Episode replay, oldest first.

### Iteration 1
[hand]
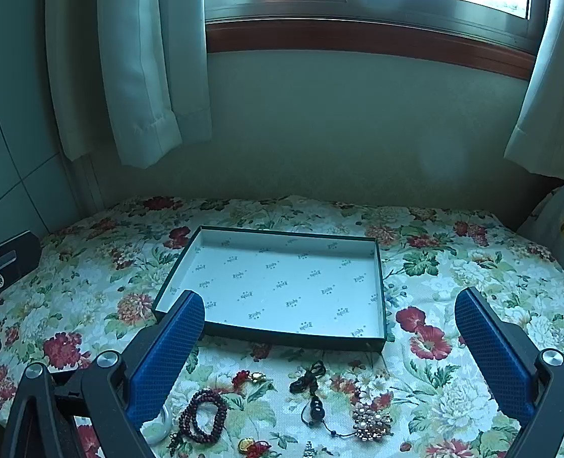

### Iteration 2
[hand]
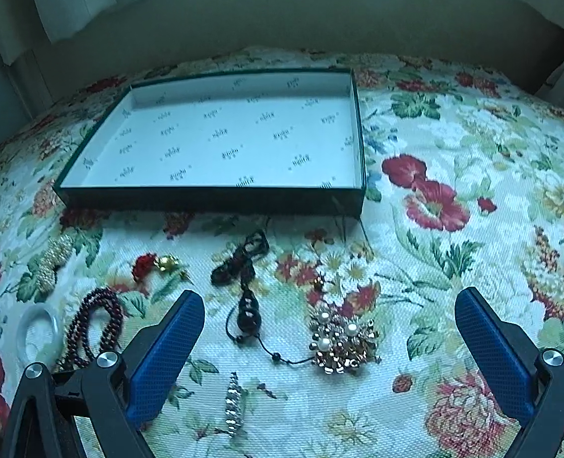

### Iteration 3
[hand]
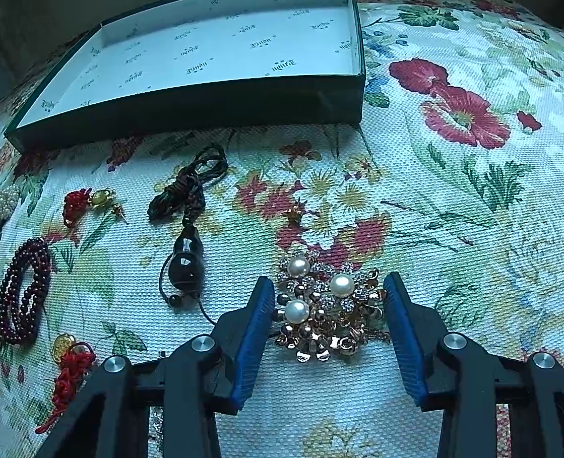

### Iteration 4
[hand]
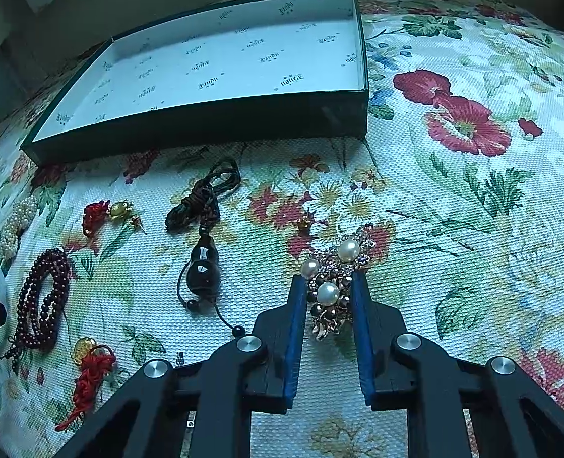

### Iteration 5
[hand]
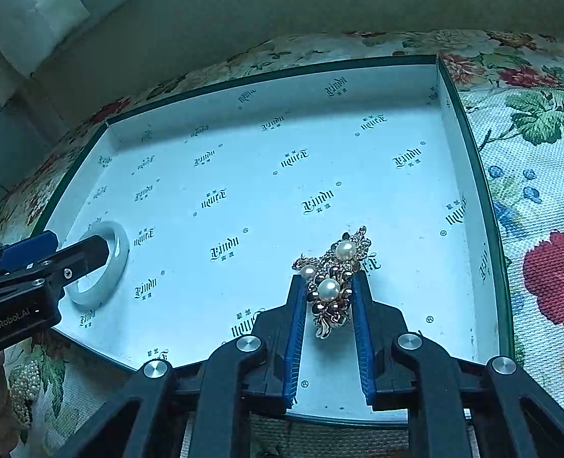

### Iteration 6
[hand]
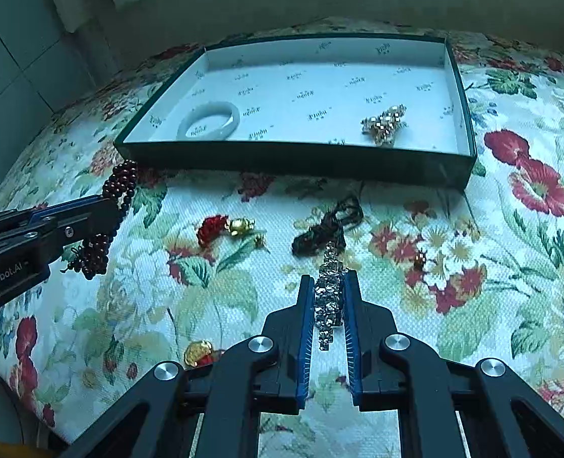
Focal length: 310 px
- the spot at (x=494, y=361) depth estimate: 6.1 centimetres
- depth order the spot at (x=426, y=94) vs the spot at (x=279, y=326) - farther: the spot at (x=426, y=94)
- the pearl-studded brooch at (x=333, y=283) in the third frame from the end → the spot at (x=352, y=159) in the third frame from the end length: 8.3 centimetres
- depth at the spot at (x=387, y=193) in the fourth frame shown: 15.6 centimetres
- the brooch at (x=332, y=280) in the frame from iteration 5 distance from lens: 11.9 centimetres
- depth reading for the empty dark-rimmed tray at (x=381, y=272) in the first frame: 45.0 centimetres
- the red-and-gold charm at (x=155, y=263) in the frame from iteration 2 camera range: 24.3 centimetres
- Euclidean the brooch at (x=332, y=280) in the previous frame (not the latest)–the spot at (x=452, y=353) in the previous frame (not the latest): 5.8 centimetres
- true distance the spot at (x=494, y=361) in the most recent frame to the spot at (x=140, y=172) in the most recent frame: 32.3 centimetres
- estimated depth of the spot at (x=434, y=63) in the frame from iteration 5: 16.7 centimetres
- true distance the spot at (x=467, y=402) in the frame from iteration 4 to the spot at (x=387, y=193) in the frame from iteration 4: 11.7 centimetres
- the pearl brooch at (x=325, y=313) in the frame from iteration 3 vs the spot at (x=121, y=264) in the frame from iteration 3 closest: the pearl brooch at (x=325, y=313) in the frame from iteration 3
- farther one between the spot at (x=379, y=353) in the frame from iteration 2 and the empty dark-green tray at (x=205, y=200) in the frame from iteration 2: the empty dark-green tray at (x=205, y=200) in the frame from iteration 2
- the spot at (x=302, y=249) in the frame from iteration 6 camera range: 19.9 centimetres
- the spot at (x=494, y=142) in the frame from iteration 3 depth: 15.0 centimetres
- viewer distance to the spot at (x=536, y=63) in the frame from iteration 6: 30.3 centimetres
